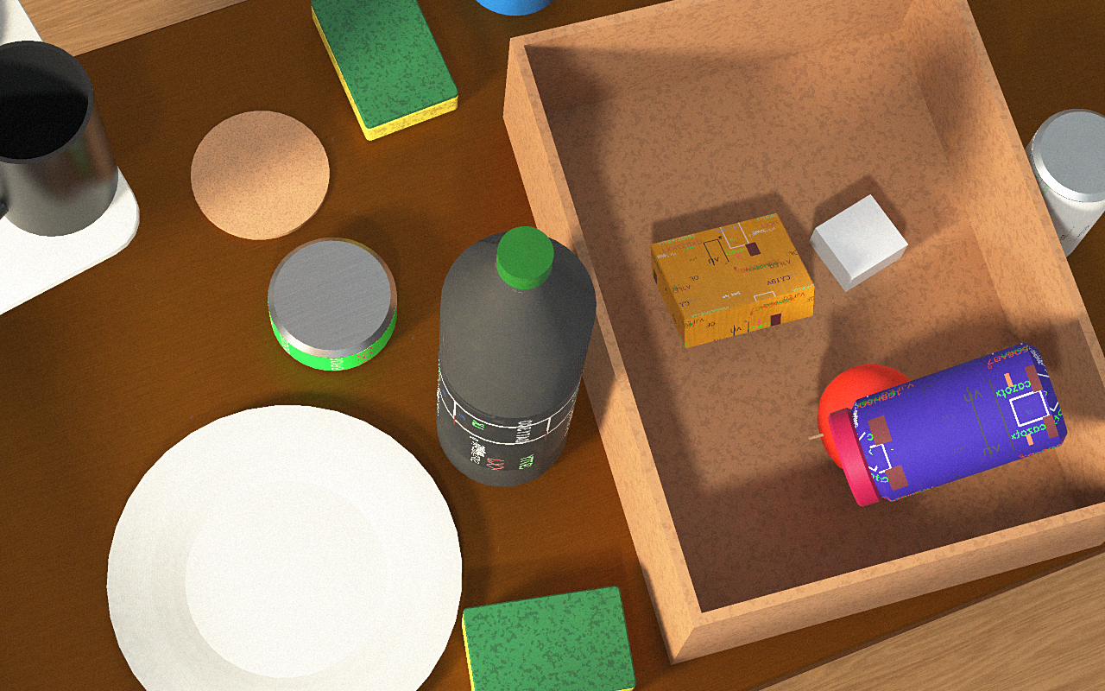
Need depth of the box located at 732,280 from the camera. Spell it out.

five feet

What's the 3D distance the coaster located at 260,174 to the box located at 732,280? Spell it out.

one foot

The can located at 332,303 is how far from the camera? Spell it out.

five feet

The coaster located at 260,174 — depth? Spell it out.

five feet

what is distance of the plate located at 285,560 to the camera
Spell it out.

five feet

